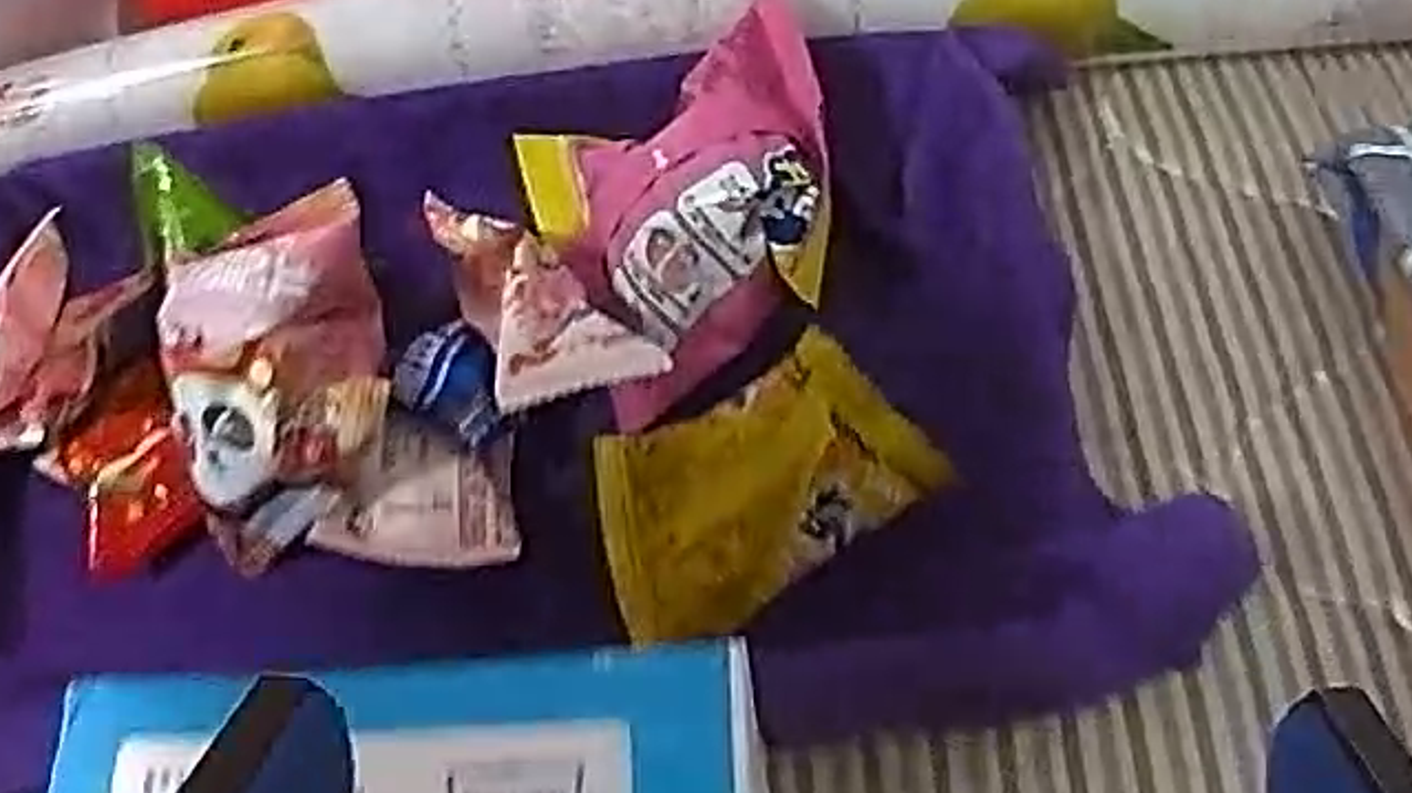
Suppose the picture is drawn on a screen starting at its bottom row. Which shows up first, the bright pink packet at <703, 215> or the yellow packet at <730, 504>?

the yellow packet

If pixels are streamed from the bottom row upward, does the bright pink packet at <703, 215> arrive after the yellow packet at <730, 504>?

yes

